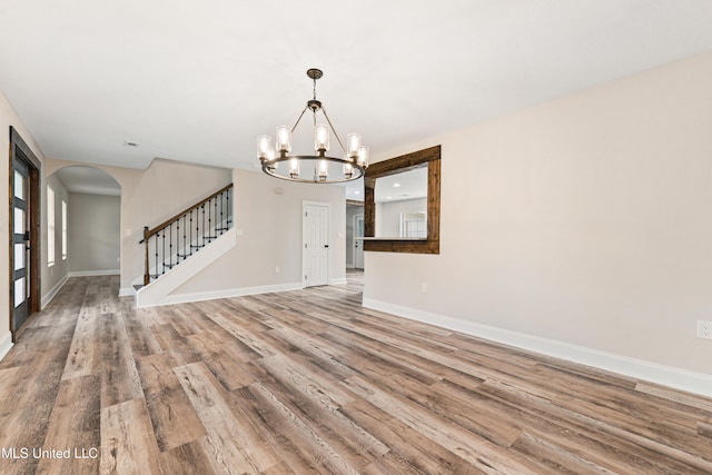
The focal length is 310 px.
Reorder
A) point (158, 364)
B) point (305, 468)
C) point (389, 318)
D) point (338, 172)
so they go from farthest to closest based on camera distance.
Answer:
point (338, 172) > point (389, 318) > point (158, 364) > point (305, 468)

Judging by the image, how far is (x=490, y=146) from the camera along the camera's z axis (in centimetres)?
355

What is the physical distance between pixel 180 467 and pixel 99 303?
5.21 m

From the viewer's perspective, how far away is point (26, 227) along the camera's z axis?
419 centimetres

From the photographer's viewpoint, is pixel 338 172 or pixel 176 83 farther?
pixel 338 172

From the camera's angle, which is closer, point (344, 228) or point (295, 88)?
point (295, 88)

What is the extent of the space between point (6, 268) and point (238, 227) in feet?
10.6

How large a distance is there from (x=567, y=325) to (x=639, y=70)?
2.23 metres

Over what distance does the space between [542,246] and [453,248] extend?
1.02m

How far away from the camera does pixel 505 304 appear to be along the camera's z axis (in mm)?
3389

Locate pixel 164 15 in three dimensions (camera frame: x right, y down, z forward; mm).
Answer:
(-1183, -1372, 1927)

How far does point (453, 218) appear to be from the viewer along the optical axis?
12.9 ft

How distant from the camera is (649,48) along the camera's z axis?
223 centimetres

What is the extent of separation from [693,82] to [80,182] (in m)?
10.9

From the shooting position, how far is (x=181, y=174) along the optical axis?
6328mm

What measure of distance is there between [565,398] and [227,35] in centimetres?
344

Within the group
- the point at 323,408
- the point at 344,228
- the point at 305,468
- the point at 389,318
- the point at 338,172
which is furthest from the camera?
the point at 344,228

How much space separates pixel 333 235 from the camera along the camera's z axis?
759 cm

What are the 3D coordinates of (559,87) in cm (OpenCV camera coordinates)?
(182, -134, 280)

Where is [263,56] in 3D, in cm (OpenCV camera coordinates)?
(-70, -136, 235)

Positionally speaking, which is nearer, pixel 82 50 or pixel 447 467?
pixel 447 467

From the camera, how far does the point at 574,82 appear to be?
2713 millimetres

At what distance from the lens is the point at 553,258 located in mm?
3045
